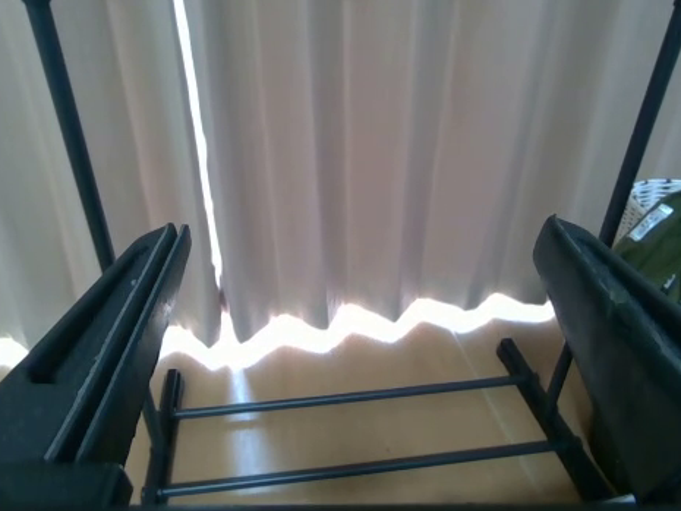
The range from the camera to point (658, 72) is 60 centimetres.
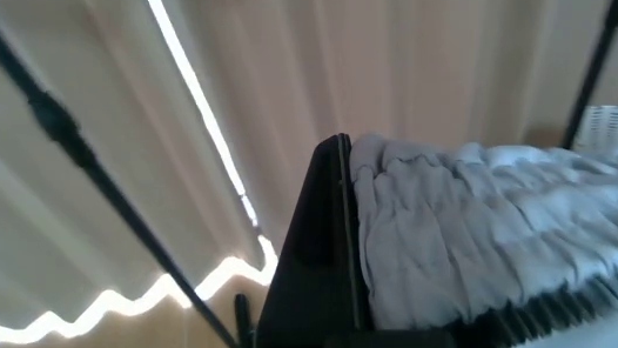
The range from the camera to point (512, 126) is 99 centimetres.
